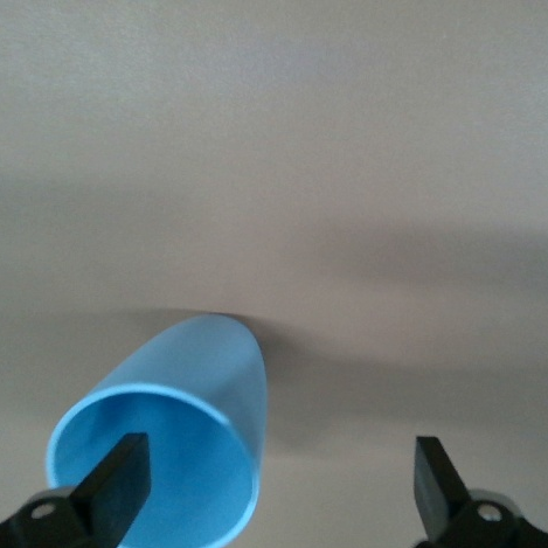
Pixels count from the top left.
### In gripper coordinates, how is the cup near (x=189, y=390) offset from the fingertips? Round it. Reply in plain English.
The hand-frame displacement from the fingertips to the cup is 0.03 m left, 0.02 m up and 0.00 m back.

